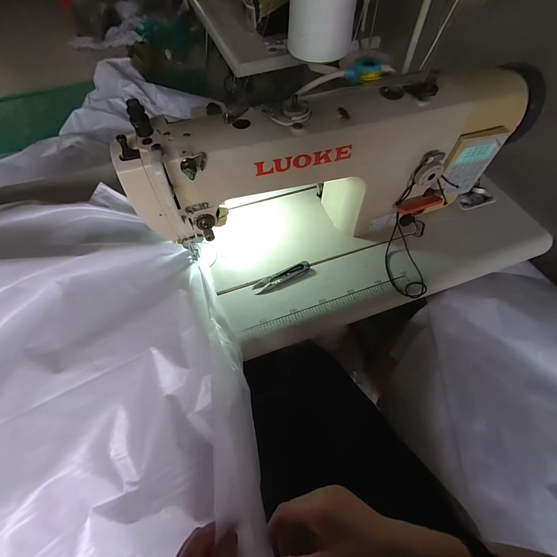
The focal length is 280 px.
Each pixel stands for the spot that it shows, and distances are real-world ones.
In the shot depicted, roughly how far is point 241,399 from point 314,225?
0.349m

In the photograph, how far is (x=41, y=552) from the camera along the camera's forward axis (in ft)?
1.131

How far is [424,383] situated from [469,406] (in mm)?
85

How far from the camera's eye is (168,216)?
35.9 centimetres

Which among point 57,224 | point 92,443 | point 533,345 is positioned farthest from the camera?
point 533,345

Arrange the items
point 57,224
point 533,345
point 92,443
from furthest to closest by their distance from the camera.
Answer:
point 533,345, point 57,224, point 92,443

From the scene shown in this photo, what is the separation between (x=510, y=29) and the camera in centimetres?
80.5

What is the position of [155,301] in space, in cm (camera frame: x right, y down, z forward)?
(-19.3, 3.6, 44.2)

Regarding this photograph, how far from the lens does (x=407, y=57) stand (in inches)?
25.19

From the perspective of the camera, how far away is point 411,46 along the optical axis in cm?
61.5

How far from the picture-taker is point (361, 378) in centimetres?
116.5

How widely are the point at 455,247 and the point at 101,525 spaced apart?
2.310 feet

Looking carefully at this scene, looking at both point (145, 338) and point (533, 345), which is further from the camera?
point (533, 345)

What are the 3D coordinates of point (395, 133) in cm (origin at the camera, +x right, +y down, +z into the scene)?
(15.3, -18.9, 36.7)

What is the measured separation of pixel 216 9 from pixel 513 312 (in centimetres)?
155.3

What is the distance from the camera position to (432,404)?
0.582 meters

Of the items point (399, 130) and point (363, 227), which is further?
point (363, 227)

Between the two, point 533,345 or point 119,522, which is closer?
point 119,522

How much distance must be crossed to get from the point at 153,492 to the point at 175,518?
0.139 feet

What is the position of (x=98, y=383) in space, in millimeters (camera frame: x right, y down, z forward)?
(-232, 135, 363)

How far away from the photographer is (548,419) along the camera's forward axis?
0.551 m

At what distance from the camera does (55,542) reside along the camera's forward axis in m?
0.352

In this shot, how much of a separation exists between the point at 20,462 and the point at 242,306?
1.052 feet
